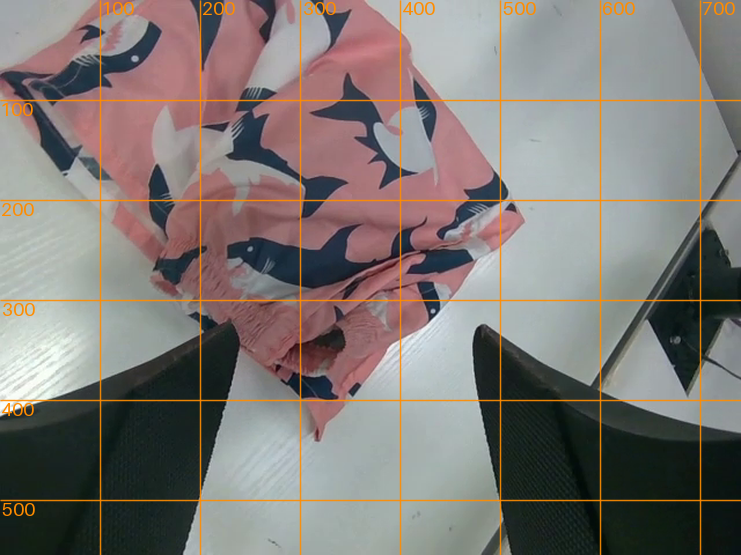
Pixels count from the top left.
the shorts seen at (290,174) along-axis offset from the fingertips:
13.7 cm
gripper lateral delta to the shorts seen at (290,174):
left 4.3 cm
